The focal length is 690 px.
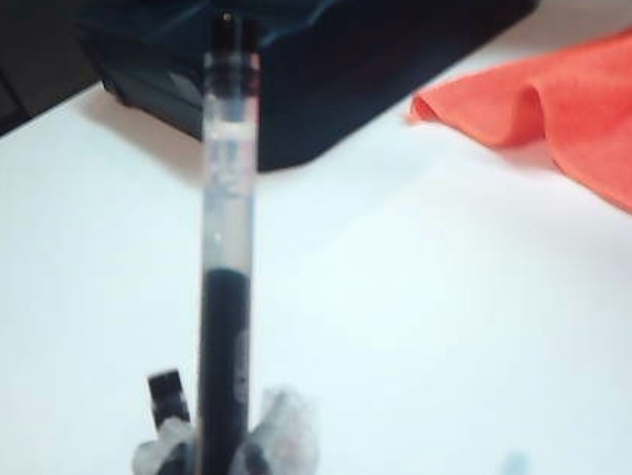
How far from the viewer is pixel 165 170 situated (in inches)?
20.86

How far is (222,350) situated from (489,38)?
1.523 feet

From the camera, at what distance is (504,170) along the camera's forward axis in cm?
38.1

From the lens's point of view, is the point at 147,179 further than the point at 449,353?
Yes

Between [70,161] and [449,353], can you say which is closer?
[449,353]

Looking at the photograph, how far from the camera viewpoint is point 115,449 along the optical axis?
315 mm

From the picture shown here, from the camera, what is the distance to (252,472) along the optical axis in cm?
8.9

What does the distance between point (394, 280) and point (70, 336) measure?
19.0 centimetres

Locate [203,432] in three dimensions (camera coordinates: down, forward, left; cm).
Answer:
(2.8, 10.1, 1.6)

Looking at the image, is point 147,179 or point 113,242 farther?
point 147,179

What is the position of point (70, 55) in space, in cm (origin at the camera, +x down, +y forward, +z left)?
(-63.7, 237.0, 86.0)

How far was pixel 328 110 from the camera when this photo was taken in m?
0.45

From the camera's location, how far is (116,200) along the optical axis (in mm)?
518

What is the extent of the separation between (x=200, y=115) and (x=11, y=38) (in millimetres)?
2058

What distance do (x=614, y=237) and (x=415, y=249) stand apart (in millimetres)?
90

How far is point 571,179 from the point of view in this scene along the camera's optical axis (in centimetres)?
35.4

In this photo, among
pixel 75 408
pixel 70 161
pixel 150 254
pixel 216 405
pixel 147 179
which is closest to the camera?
pixel 216 405

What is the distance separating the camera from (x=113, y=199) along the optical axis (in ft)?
1.72

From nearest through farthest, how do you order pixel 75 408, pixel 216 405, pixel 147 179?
1. pixel 216 405
2. pixel 75 408
3. pixel 147 179

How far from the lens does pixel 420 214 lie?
37.5 centimetres

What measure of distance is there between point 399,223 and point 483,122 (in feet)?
0.30

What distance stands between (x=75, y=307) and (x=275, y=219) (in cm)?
13.3

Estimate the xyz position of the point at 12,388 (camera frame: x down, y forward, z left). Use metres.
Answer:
(0.082, 0.377, 0.164)
